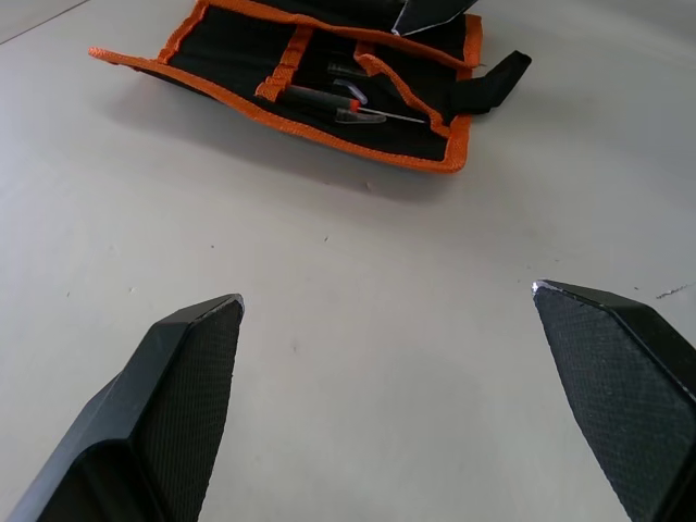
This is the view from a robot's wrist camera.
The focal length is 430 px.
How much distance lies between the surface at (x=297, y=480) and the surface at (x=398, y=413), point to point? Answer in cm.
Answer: 3.7
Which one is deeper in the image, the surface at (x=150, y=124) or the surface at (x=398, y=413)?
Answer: surface at (x=150, y=124)
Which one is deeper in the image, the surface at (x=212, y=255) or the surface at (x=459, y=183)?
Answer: surface at (x=459, y=183)
